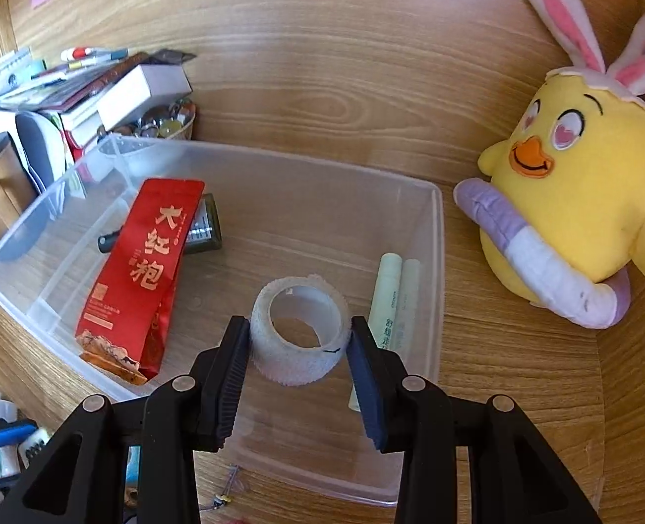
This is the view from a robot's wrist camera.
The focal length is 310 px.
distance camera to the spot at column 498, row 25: 6.4 inches
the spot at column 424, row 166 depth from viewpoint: 11.3 inches
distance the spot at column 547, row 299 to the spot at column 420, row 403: 4.5 inches
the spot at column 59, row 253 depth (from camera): 6.6 inches
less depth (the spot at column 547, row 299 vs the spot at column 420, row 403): the spot at column 420, row 403
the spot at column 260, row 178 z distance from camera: 7.5 inches
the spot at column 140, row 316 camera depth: 5.7 inches
